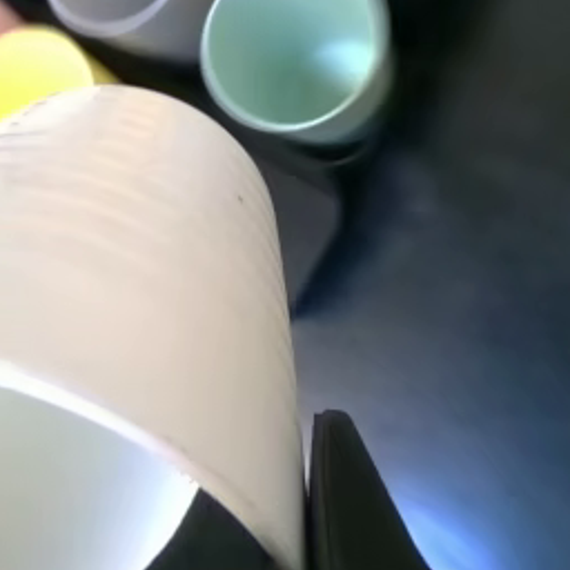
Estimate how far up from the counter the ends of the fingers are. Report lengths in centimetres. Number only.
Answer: 25
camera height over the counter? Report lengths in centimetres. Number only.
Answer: 35
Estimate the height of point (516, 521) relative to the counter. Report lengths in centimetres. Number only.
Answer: 0
